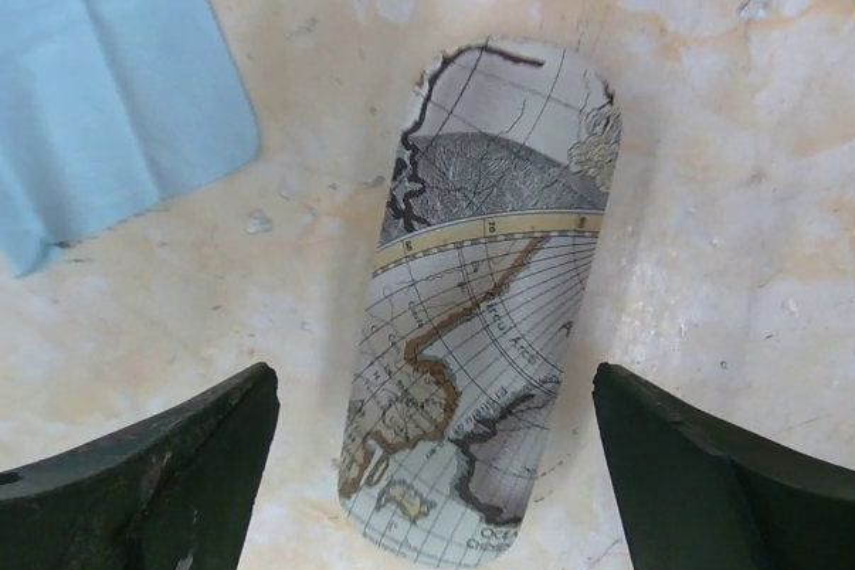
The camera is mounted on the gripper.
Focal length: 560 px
[request] How big is the sideways gap from the hand to the thin light blue cleaning cloth @ (128, 114), and which way? (Unit: cm) Format: JSON Positive means right.
[reply] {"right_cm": -10.6}
[request] Please estimate how far the thin light blue cleaning cloth @ (128, 114) lies ahead of the gripper tips along its pointing axis. (Unit: cm) Format: JSON
[reply] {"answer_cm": 8.7}
[request] left/right distance from the fingertips to the map-patterned case @ (512, 135)
(Unit: cm) Format: JSON Use signs: + is right.
[reply] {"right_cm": 1.9}
